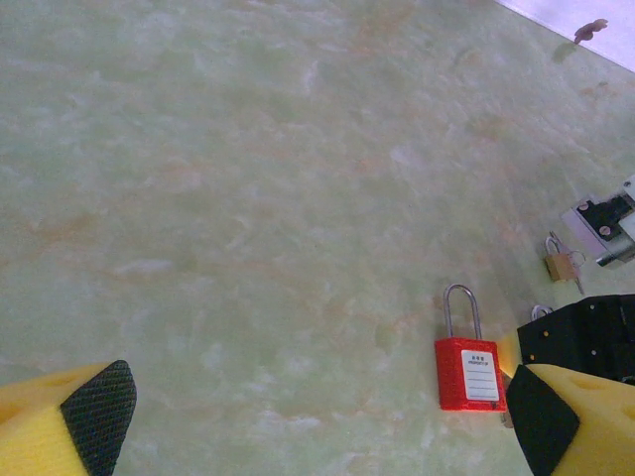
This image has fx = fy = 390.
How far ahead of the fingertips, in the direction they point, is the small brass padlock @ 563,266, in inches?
About 9.0 inches.
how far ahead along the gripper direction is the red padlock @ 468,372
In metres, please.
Roughly 0.109 metres ahead of the tips.
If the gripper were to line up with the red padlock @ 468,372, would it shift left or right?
Right, I think.
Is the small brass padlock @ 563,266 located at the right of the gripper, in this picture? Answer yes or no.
Yes.
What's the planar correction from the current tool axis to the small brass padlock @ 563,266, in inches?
Move 8.5 inches to the right and 4.7 inches down.
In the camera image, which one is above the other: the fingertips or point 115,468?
The fingertips appear above point 115,468 in the camera image.
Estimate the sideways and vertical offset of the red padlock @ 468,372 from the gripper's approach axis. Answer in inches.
To center the red padlock @ 468,372 on the tool axis, the gripper moves 3.7 inches to the right and 4.9 inches down.
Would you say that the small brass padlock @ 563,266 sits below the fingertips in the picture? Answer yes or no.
No.
